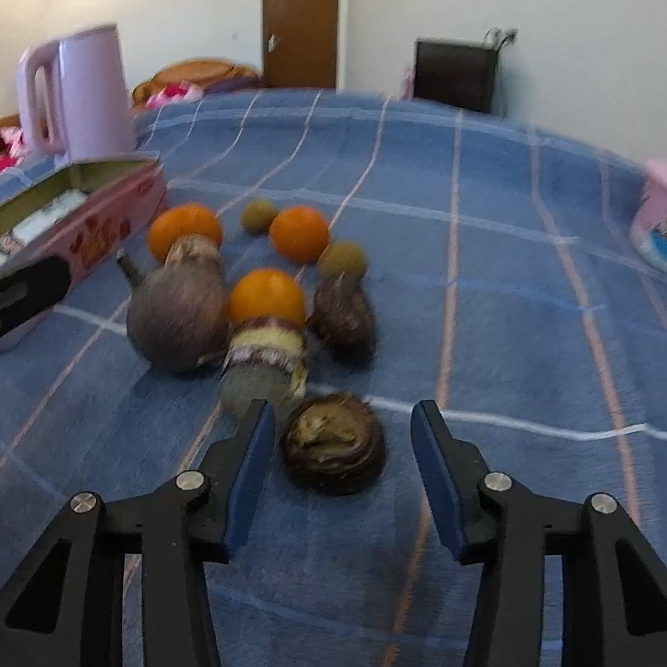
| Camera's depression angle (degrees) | 45 |
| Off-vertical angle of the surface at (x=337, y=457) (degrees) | 56 |
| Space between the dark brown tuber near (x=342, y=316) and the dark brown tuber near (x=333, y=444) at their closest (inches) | 1.1 |
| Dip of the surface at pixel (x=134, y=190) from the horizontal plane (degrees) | 84 |
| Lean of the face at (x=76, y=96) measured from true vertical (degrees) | 1 |
